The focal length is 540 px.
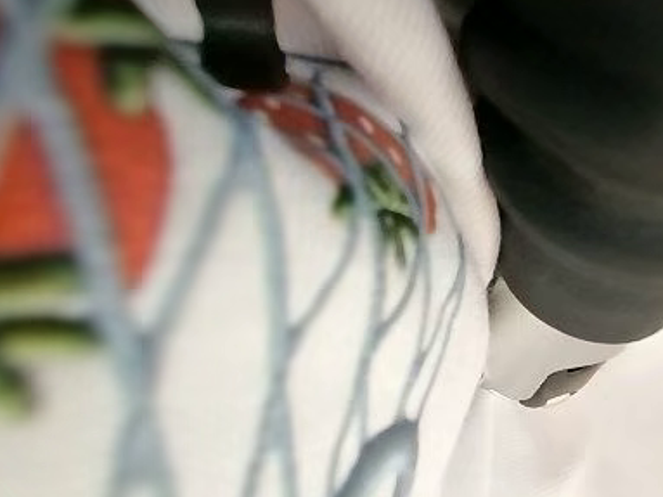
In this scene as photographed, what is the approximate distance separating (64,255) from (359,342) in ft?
0.107

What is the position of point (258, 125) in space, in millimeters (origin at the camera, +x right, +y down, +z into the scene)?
(-7, -12, 55)

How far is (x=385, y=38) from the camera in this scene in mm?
71

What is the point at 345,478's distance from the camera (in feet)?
0.217

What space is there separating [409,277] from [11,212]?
0.144 feet

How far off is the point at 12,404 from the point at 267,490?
26mm

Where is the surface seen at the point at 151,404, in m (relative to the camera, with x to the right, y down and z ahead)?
(-0.020, 0.018, 0.062)

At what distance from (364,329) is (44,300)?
3.4 centimetres

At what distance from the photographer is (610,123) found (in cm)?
7.0

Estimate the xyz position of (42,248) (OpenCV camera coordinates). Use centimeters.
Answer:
(-2.8, 0.0, 5.6)

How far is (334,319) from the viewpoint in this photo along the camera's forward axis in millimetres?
61

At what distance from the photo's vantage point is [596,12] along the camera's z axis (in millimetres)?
65

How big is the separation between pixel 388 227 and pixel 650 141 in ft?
0.116

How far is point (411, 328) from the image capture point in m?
0.072

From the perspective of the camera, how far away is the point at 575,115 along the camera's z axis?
7.2 centimetres

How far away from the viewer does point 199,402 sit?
5.1cm

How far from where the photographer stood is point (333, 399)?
62 mm
